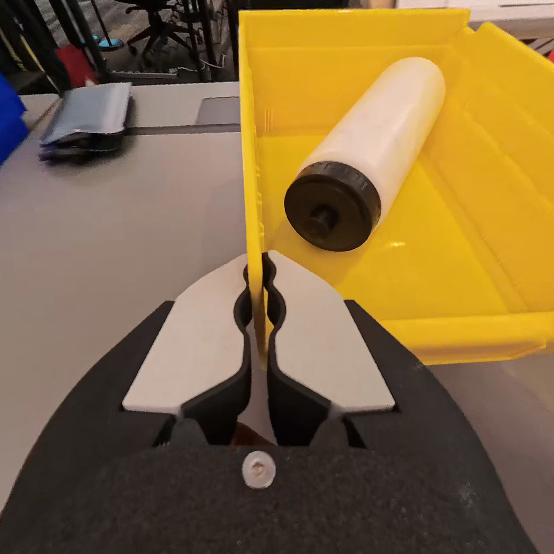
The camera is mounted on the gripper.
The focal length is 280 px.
Operator: Could you estimate how far the point at x=539, y=192 is from the camera?
Options: 11.5 centimetres | 20.2 centimetres
Robot: 20.2 centimetres
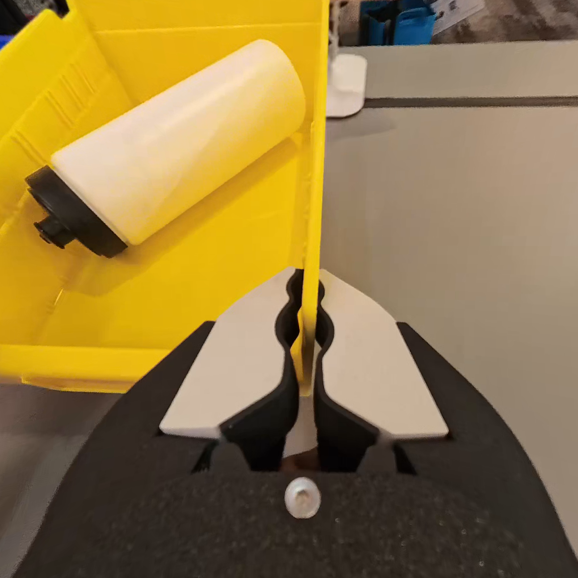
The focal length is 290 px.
Operator: Could you estimate how far the point at x=568, y=62 is from the camera?
Options: 37.3 centimetres | 67.0 centimetres
Robot: 37.3 centimetres
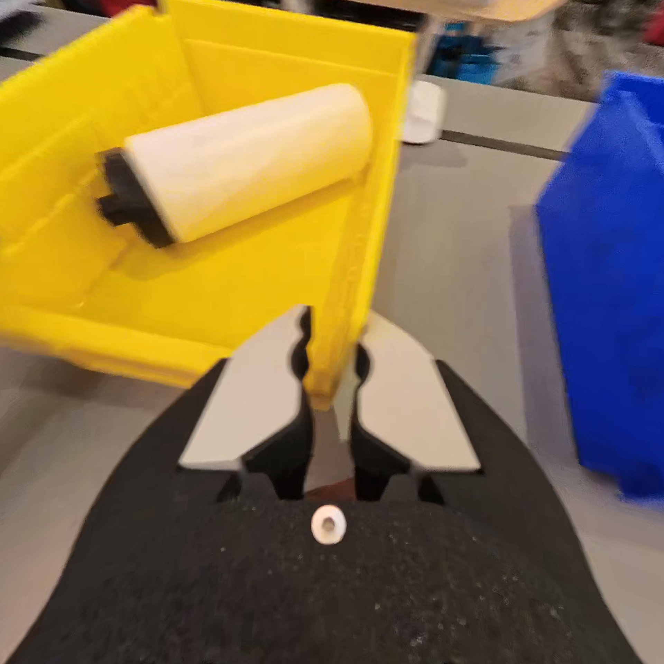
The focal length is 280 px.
Operator: Could you estimate how far the point at x=181, y=469 is from the camera?
Options: 1.6 centimetres | 6.1 centimetres | 3.1 centimetres
Robot: 6.1 centimetres
